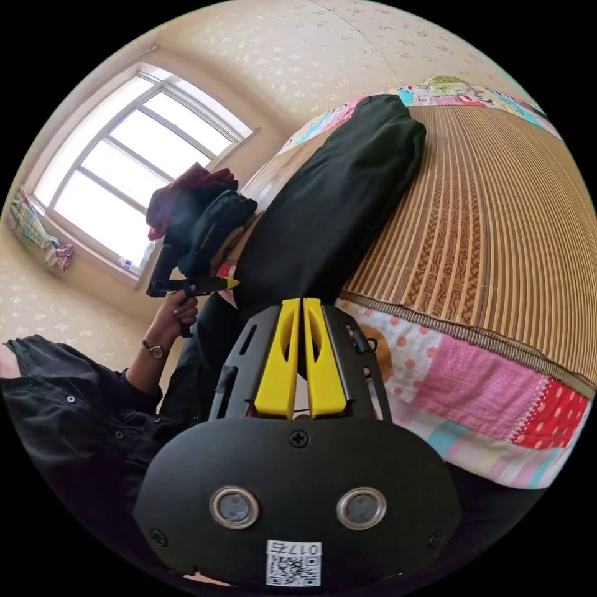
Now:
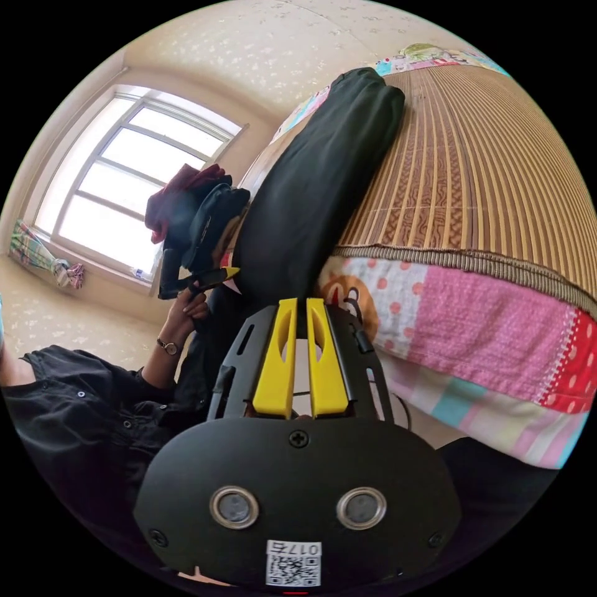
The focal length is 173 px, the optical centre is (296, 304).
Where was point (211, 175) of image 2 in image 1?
[220, 178]
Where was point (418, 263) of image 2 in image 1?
[435, 330]
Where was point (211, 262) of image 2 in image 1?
[208, 269]
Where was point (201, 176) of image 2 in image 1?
[209, 179]
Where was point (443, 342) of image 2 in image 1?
[443, 394]
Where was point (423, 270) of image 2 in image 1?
[438, 337]
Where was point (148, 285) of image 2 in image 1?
[135, 278]
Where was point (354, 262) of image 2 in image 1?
[377, 316]
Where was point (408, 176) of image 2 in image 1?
[433, 238]
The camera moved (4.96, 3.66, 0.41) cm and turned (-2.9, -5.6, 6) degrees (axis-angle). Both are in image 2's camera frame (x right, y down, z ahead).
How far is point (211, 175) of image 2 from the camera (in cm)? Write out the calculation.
In image 1: (220, 178)
Lens distortion: too large to triangulate
Estimated depth ~ 53.7 cm
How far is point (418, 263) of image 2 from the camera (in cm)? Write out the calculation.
In image 1: (435, 330)
Lens distortion: too large to triangulate
Estimated depth ~ 11.7 cm
